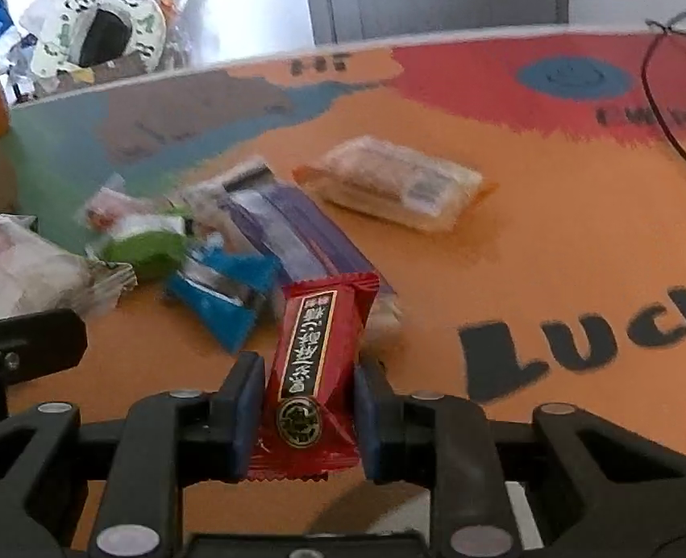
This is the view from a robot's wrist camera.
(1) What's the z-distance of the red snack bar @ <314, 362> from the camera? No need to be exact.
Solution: 133 millimetres
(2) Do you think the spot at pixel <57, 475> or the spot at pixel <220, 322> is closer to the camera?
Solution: The spot at pixel <57, 475>
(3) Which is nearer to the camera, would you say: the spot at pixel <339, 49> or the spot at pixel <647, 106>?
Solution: The spot at pixel <647, 106>
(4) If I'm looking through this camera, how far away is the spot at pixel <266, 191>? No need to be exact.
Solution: 305 millimetres
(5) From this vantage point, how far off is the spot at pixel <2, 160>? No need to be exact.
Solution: 322 millimetres
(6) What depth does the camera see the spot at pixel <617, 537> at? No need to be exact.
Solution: 58 millimetres
